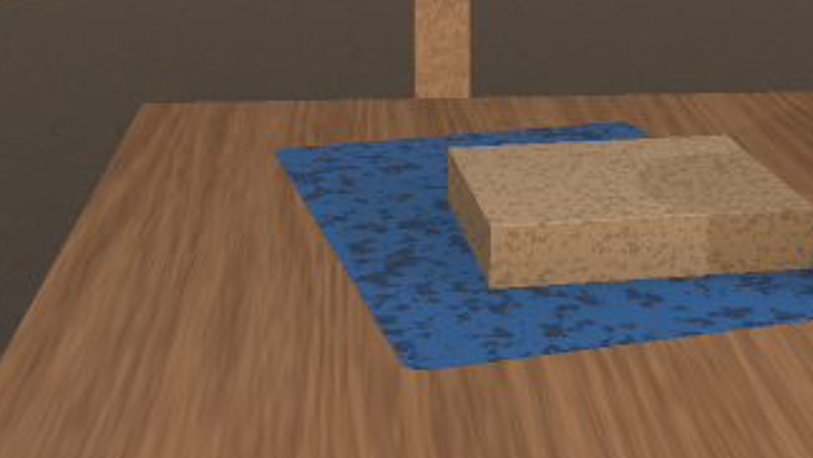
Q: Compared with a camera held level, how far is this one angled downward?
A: 19°.
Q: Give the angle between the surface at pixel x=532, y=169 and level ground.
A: 0°.
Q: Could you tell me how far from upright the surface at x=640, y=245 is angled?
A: 0°.
